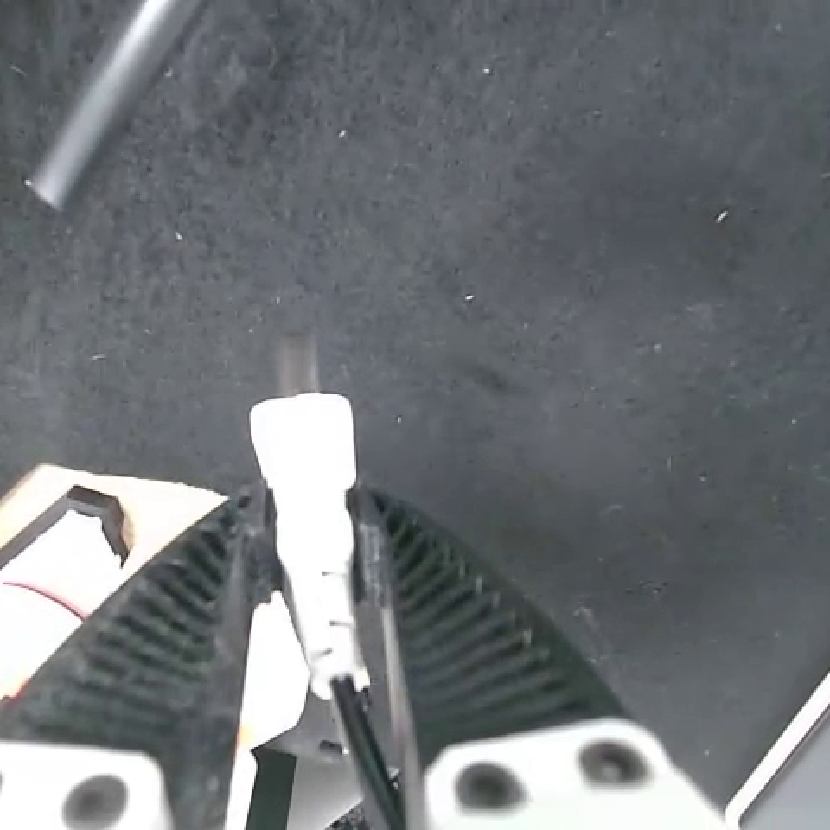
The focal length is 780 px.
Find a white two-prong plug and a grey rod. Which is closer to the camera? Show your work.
White two-prong plug: pixel (303, 469), depth ≈ 12.5 cm
Grey rod: pixel (113, 95), depth ≈ 17.2 cm
Comparison: 12.5 < 17.2
Closer to the camera: white two-prong plug
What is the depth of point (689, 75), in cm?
16.1
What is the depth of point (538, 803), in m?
0.07
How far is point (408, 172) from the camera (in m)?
0.18
